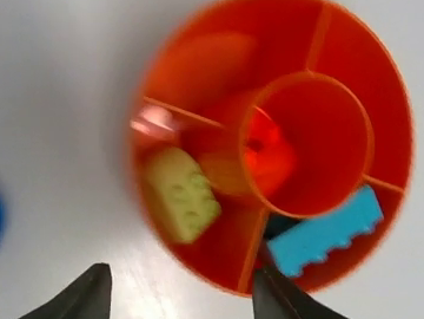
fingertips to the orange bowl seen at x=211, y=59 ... 17 cm
